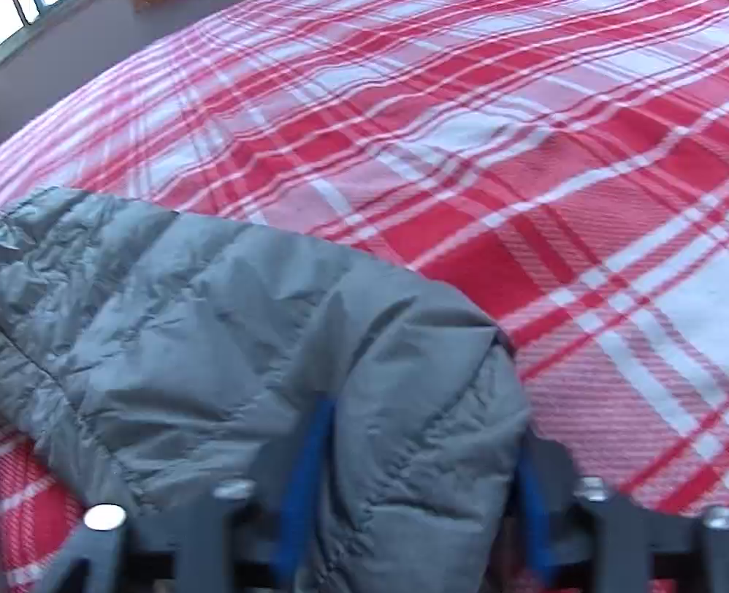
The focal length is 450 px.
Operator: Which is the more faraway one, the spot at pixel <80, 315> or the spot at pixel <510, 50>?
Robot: spot at pixel <510, 50>
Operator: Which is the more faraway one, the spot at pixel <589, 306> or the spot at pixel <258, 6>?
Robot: spot at pixel <258, 6>
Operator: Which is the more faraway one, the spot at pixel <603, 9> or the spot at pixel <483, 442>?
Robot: spot at pixel <603, 9>
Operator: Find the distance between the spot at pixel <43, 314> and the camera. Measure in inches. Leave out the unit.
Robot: 7.2
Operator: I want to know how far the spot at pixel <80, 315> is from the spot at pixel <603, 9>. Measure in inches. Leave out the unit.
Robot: 19.9
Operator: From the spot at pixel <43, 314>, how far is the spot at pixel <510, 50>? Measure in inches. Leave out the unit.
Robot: 13.9
